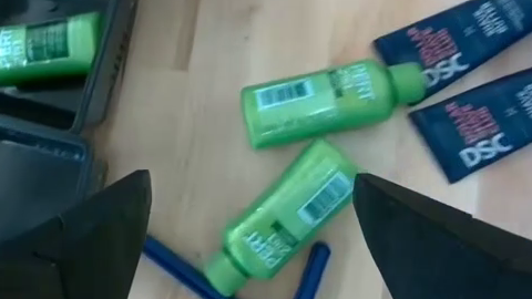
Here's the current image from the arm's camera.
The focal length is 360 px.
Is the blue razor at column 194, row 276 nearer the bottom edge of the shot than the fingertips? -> yes
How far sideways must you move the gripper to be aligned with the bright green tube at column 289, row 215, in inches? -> 1.0 inches to the right
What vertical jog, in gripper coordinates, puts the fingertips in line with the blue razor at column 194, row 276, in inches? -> 4.1 inches down
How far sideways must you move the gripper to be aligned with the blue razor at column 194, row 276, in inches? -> 1.0 inches to the left
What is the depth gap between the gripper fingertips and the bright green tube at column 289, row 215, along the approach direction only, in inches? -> around 2.6 inches
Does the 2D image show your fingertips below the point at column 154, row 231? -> no
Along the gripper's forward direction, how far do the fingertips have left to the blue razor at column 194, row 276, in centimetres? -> around 7.3 centimetres
